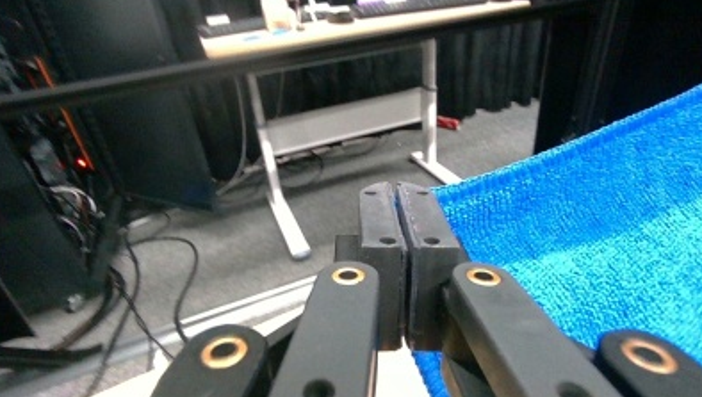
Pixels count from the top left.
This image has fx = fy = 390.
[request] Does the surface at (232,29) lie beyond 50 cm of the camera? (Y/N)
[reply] Y
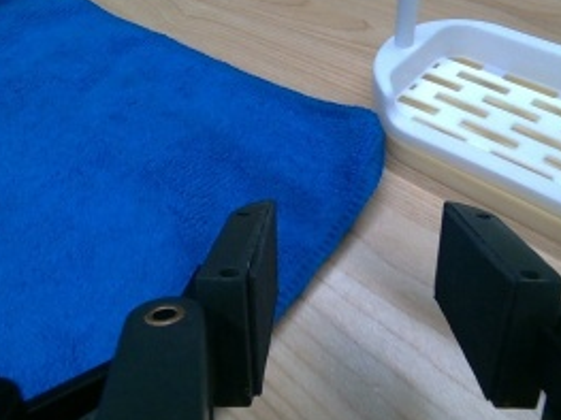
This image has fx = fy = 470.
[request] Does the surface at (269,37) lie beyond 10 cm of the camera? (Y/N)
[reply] Y
